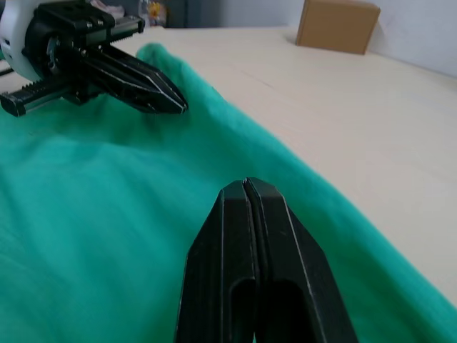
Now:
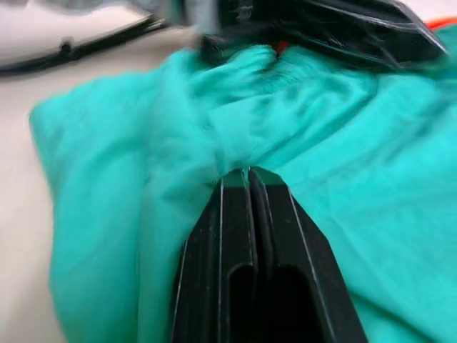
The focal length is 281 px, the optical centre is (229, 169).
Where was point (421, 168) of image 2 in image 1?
hidden
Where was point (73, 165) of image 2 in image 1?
out of view
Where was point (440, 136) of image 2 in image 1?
hidden
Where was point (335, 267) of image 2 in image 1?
on the gripper
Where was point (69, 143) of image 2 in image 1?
out of view
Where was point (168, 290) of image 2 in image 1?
on the gripper
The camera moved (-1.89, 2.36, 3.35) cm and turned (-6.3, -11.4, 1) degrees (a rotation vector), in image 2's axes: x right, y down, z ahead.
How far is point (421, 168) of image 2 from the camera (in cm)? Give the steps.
In image 1: hidden, so can't triangulate
Depth by eye ≈ 9.8 cm
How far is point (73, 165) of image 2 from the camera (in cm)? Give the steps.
In image 1: out of view, so can't triangulate
Depth by eye ≈ 10.3 cm
